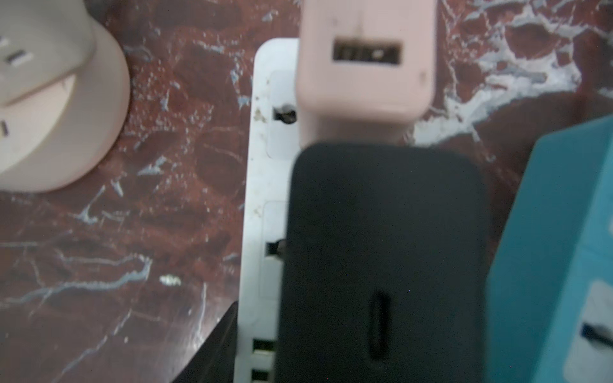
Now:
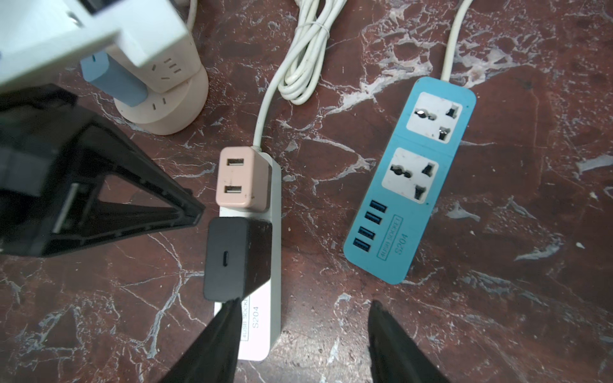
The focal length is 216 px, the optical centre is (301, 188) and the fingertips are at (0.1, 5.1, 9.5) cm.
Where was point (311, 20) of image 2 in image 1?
out of view
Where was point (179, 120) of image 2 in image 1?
[65, 162]
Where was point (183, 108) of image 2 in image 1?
[67, 135]
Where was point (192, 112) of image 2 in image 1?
[96, 144]
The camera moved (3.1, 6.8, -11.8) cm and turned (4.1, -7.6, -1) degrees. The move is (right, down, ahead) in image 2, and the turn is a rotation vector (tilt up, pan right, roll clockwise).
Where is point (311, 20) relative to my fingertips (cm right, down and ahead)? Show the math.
Same point in image 1: out of view, so can't triangulate
Estimated depth ~ 21.7 cm
Right of the camera ~ 1.0 cm
Down from the camera ~ -15.8 cm
From the fingertips = (right, down, depth) - fingertips = (1.0, -15.8, 21.7) - (0.1, 5.1, 9.5) = (0.9, -20.9, 12.2) cm
Between the fingers? no
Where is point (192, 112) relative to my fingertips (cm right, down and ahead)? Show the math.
Same point in image 1: (96, 144)
Lens distortion: small
With the camera's turn undone = (96, 144) rotated by (-4.1, 7.6, 1) degrees = (147, 161)
Shift in y = 161 - 112 = 49 px
Pixels from centre = 161 - 188 = -27 px
Depth = (focal length * move down - pixels from centre * move ahead) / shift = (216 * 6.8 - (-27) * (-11.8)) / 49 = (1468.8 - 318.6) / 49 = 1150.2 / 49 = 23.5 cm
Right of the camera ~ -11.8 cm
Down from the camera ~ -7.7 cm
From the fingertips = (right, down, depth) - fingertips = (-11.8, -7.7, 23.5) - (0.1, 5.1, 9.5) = (-11.9, -12.8, 14.0) cm
Between the fingers? no
